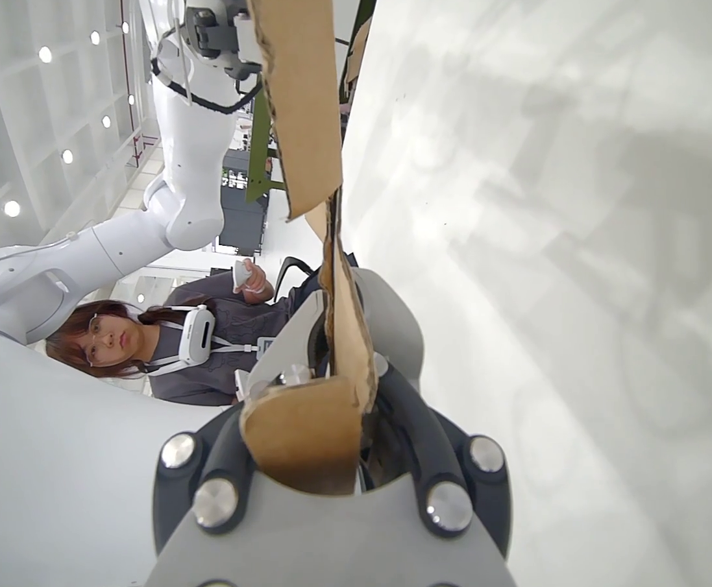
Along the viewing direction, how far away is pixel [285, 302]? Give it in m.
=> 0.973 m.
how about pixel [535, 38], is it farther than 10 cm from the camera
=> Yes.
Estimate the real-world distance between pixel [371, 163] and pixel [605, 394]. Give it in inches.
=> Straight line: 16.9 in.
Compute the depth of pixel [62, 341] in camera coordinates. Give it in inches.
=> The depth is 31.0 in.
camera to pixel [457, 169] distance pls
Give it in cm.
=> Around 28.8 cm.
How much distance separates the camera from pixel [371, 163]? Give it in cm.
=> 48.5 cm.
